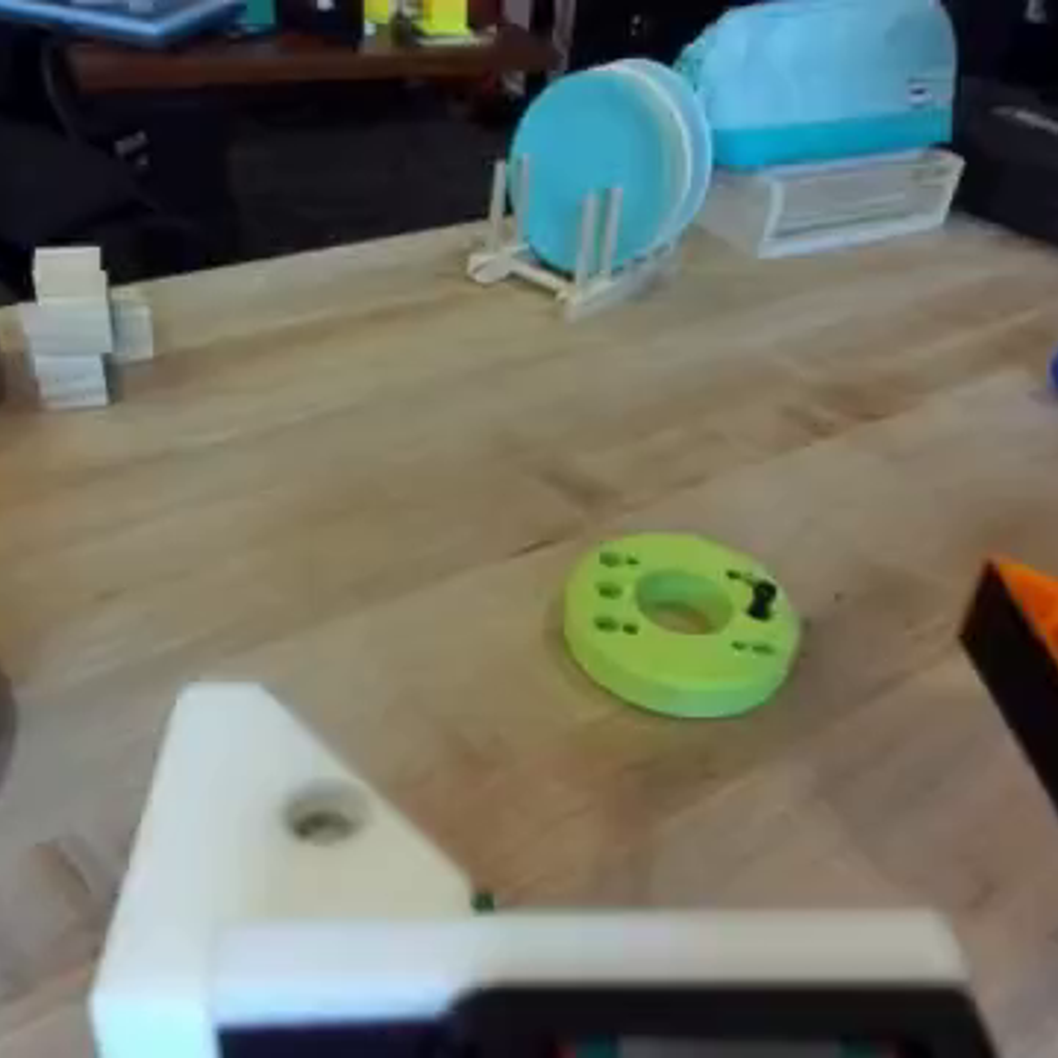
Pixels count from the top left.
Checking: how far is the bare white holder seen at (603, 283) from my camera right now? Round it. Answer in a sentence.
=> The bare white holder seen at (603, 283) appears at a camera distance of 65 cm.
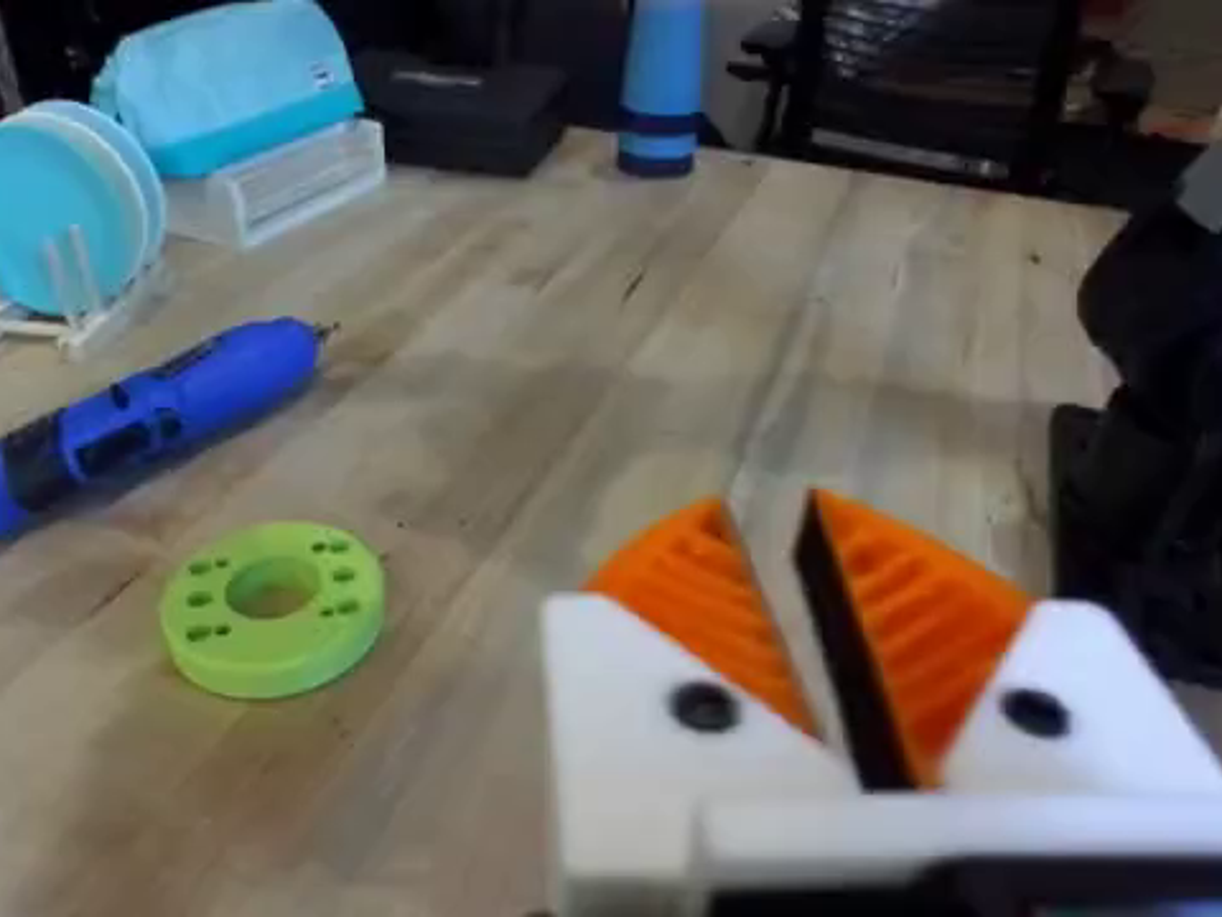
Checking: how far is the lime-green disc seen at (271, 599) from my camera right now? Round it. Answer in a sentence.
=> The lime-green disc seen at (271, 599) appears at a camera distance of 40 cm.
